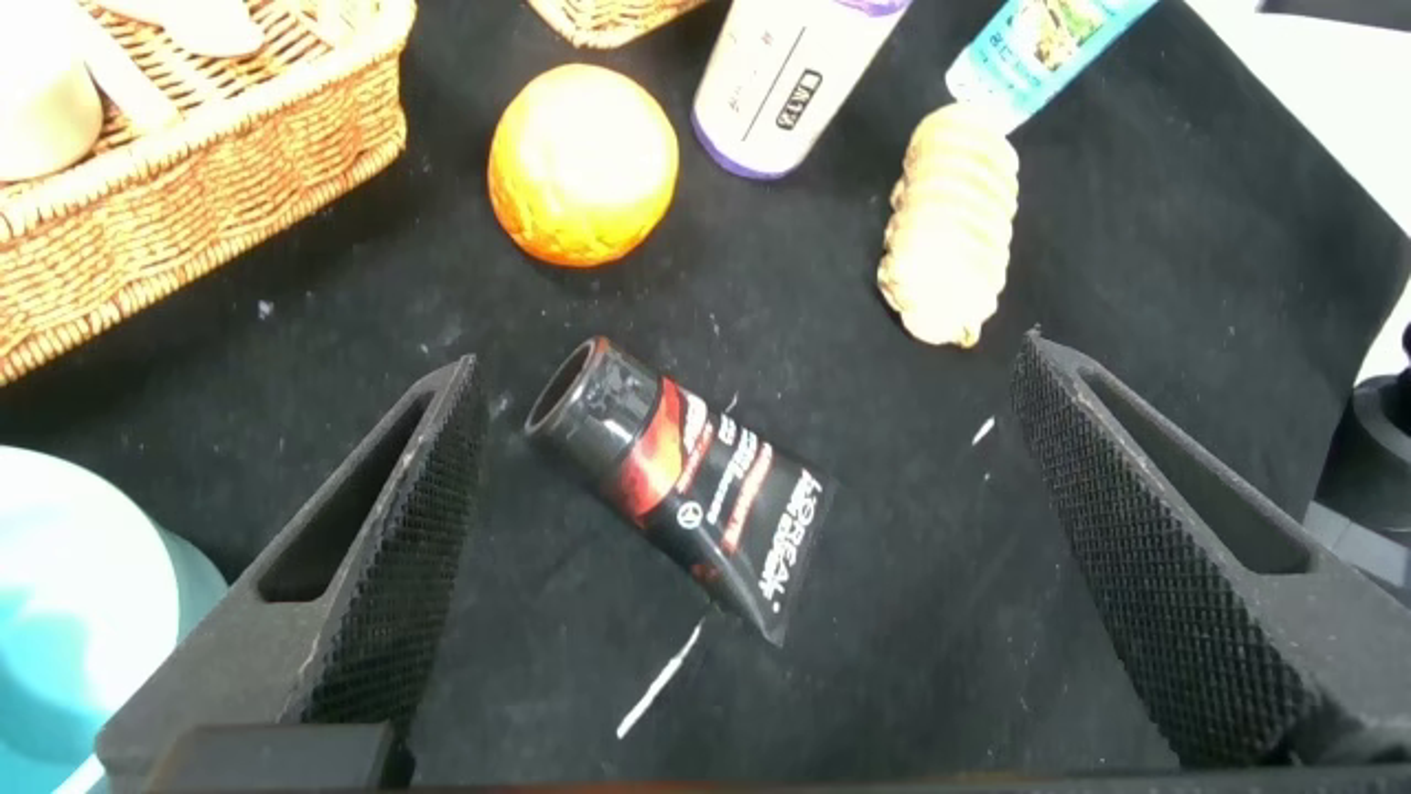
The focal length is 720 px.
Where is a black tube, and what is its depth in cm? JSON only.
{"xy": [722, 499], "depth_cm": 26.4}
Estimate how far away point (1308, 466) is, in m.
0.442
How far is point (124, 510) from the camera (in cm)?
14.5
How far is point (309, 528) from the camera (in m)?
0.082
